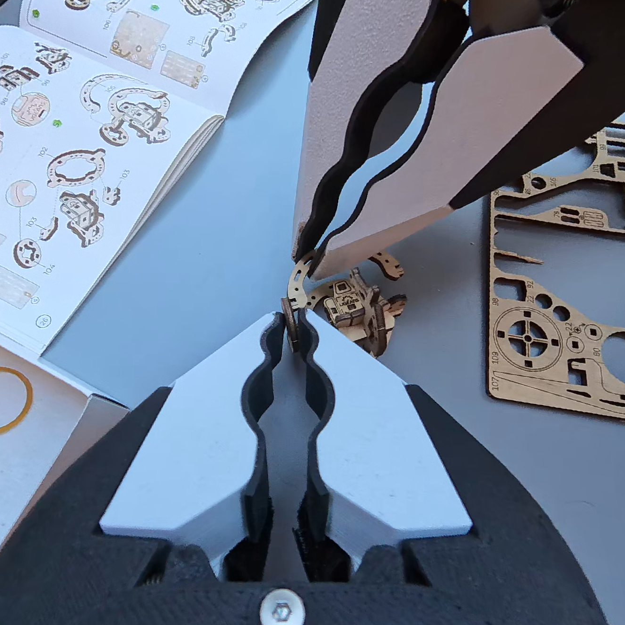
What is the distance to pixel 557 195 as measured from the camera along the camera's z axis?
21.2 centimetres

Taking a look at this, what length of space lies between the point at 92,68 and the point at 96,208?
0.289 feet

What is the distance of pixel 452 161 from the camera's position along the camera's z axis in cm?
11.6

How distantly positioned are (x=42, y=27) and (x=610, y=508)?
14.73 inches

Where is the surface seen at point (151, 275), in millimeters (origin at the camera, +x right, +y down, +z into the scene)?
(-76, -16, 176)

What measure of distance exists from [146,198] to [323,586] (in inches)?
7.18

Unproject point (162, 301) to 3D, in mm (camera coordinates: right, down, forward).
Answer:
(-69, -4, 172)

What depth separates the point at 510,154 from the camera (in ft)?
0.356

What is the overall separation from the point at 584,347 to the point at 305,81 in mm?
202

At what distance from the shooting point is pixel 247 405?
3.48 inches

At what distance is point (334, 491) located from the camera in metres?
0.067

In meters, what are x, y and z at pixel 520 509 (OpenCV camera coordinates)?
(0.036, 0.035, 0.065)

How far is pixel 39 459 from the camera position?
0.458ft

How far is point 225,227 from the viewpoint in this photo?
190mm

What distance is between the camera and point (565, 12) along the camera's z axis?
0.315 feet

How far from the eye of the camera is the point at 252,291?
6.96 inches

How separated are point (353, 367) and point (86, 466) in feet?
0.215
